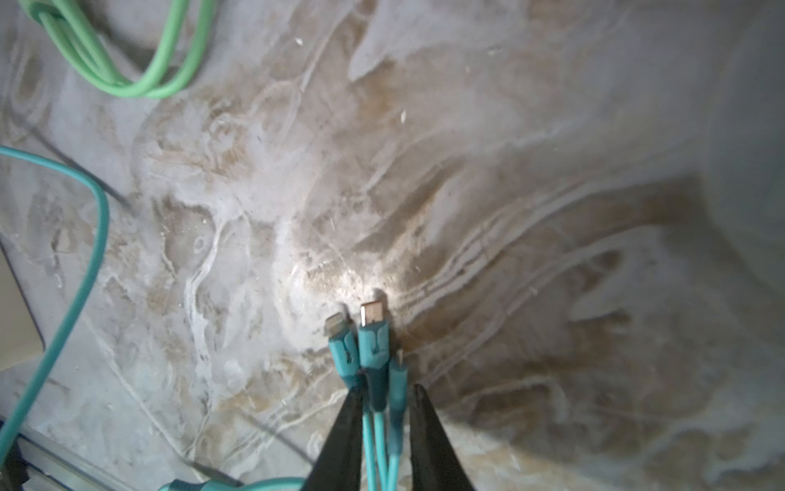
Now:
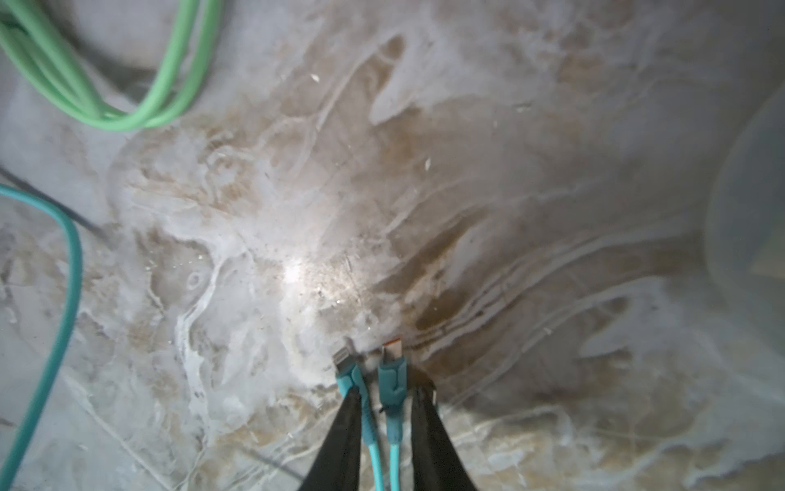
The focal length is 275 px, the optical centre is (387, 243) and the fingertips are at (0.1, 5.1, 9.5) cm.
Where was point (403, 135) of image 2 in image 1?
[379, 89]
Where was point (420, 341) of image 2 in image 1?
[403, 303]
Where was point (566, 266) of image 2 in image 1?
[550, 217]
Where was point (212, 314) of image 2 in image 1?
[214, 276]
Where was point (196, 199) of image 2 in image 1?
[201, 166]
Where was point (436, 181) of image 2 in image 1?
[412, 133]
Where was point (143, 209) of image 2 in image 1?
[158, 178]
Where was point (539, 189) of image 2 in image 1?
[515, 135]
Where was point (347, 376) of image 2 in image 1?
[339, 341]
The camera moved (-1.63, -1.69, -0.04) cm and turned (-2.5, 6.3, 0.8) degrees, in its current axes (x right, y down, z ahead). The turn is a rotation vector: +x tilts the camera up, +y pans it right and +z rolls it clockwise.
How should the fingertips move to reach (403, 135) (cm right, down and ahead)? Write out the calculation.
Same point in image 1: (379, 89)
Lens distortion: small
With the camera's turn undone = (379, 89) rotated by (2.5, -6.3, -0.8) degrees = (346, 72)
Shift in y = 72 - 135 = -63 px
Pixels from centre = 72 - 243 = -171 px
Depth = (focal length × move down - pixels from centre × move ahead) / shift = (275 × (-1.69) - (-171) × (-0.04)) / (-63) = (-464.75 - 6.84) / (-63) = -471.59 / (-63) = 7.5 cm
Right of the camera ≈ 0.5 cm
Down from the camera ≈ -2.7 cm
From the fingertips = (right, down, depth) - fingertips = (0.5, -2.7, 7.5) - (0.1, 5.1, 9.5) = (0.4, -7.8, -2.0) cm
Between the fingers? no
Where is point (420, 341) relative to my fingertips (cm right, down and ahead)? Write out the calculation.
Same point in image 1: (403, 303)
Lens distortion: small
With the camera's turn undone = (403, 303) rotated by (2.5, -6.3, -0.8) degrees = (373, 290)
Shift in y = 290 - 341 = -51 px
Pixels from centre = 290 - 243 = 47 px
Depth = (focal length × move down - pixels from centre × move ahead) / shift = (275 × (-1.69) - 47 × (-0.04)) / (-51) = (-464.75 - (-1.88)) / (-51) = -462.87 / (-51) = 9.1 cm
Right of the camera ≈ 1.1 cm
Down from the camera ≈ 3.0 cm
From the fingertips = (right, down, depth) - fingertips = (1.1, 3.0, 9.1) - (0.1, 5.1, 9.5) = (1.0, -2.1, -0.4) cm
Between the fingers? no
